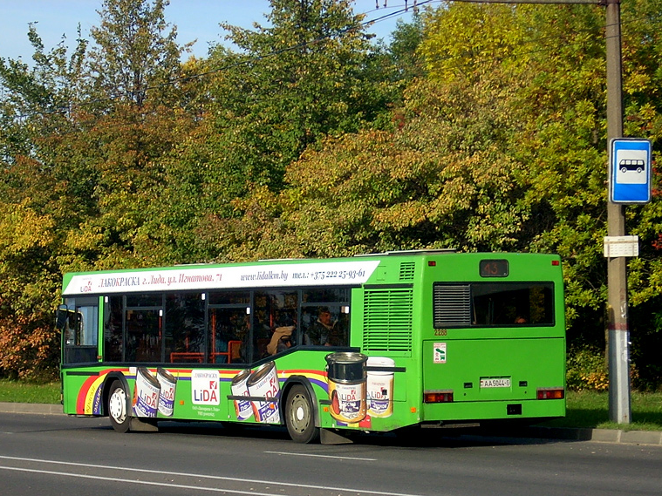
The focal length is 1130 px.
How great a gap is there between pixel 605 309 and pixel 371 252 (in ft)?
19.4

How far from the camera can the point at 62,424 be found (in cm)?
2299

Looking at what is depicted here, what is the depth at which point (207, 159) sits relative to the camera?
112ft

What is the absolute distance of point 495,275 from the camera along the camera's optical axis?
52.6 ft

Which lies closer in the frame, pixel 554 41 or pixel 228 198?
pixel 554 41

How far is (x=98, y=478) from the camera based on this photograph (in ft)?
41.3

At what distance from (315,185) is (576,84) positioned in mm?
6562

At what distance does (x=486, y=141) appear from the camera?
85.4 feet

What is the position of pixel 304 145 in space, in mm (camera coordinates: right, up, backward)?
(-767, 3015, -33179)

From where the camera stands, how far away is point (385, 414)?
15.8 meters

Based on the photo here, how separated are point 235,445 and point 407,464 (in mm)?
4104

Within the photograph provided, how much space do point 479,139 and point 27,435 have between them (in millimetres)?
12280

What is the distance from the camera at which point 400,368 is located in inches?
616

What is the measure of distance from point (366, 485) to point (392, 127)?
20544 millimetres

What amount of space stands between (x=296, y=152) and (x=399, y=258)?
674 inches

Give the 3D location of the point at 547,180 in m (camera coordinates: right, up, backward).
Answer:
(4.62, 1.44, -24.29)

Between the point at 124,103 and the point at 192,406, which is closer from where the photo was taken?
the point at 192,406

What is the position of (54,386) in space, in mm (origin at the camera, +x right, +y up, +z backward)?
(-8619, -4323, -35168)

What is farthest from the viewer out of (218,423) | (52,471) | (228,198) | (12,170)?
(12,170)

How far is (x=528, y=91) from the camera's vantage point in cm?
2582

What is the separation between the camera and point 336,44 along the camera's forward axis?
35352mm

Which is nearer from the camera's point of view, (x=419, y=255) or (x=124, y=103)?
(x=419, y=255)

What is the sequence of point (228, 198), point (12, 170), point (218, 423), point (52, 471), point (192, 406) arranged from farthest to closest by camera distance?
point (12, 170), point (228, 198), point (218, 423), point (192, 406), point (52, 471)
